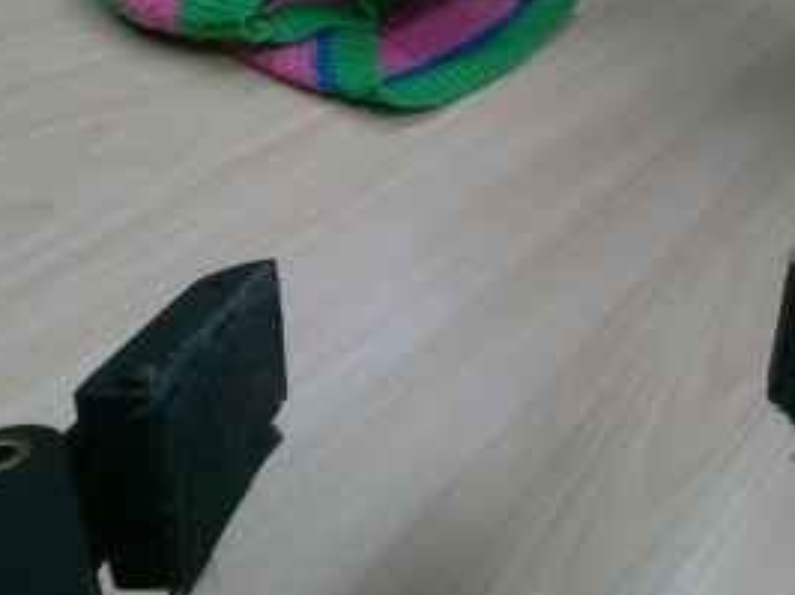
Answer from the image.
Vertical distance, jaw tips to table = 2.4 inches
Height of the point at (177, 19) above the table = 0.6 inches
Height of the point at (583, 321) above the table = 0.0 inches
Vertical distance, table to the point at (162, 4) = 0.7 inches
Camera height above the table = 5.8 inches
